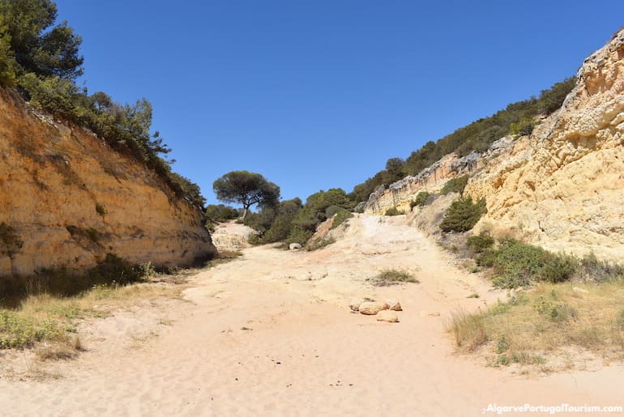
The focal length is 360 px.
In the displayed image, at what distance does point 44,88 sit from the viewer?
11828mm

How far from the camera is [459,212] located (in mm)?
17906

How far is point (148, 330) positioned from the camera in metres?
7.56

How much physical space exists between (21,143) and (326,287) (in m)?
10.1

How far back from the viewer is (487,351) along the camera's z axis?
5625 millimetres

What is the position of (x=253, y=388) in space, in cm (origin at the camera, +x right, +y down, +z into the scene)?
(-79, 241, 484)

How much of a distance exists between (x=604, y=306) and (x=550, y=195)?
677cm

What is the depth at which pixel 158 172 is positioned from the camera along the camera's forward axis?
17438 millimetres

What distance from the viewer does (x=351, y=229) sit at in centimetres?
2478

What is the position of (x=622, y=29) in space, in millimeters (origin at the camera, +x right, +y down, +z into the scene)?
(9345, -5385, 10859)

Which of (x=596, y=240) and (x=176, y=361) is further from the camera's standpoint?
(x=596, y=240)

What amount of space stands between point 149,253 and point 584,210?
15.2m

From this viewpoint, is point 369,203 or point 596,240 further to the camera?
point 369,203

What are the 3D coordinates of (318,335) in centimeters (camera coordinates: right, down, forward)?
(15, 274, 779)

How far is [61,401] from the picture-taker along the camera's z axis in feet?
12.9

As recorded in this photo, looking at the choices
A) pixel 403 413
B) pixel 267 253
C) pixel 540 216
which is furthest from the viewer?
pixel 267 253

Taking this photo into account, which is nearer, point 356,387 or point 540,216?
point 356,387

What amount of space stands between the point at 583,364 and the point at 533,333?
4.36 feet

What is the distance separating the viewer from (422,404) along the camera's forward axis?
415cm

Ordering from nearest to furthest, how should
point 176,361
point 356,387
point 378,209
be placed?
point 356,387
point 176,361
point 378,209

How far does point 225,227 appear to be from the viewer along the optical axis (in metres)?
40.0

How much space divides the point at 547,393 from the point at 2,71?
44.4 feet

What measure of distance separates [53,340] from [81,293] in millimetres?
4276
